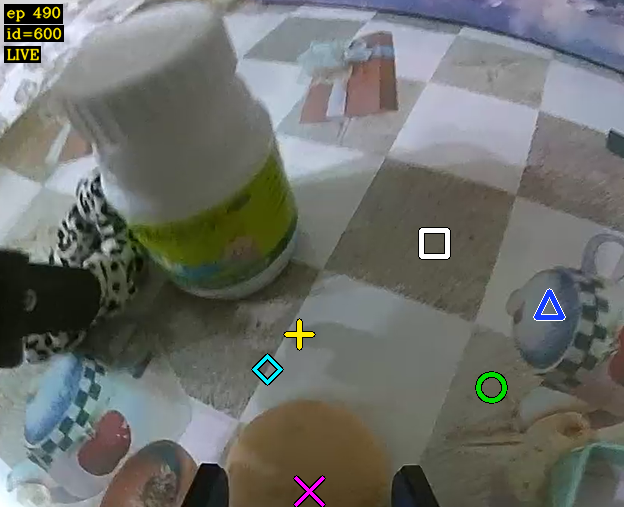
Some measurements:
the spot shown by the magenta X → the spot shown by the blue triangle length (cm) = 11.1
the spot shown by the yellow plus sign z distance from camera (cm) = 16.8
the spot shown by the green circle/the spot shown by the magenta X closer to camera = spot shown by the magenta X
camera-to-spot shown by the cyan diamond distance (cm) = 16.2
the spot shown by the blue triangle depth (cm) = 15.9
